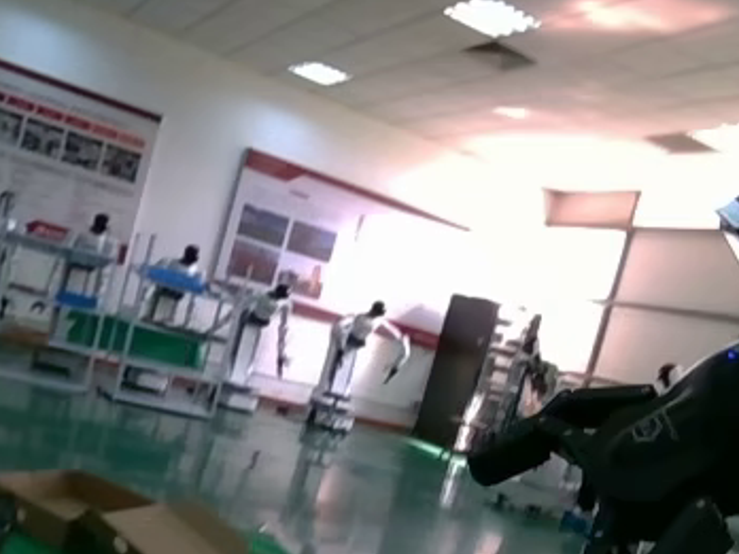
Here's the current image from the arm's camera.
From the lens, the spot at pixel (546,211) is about 948 cm away.
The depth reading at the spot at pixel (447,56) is 717 cm.
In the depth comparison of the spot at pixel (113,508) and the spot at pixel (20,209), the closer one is the spot at pixel (113,508).
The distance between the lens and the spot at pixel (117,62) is 774 cm.
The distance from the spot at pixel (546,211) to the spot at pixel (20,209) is 549 cm.
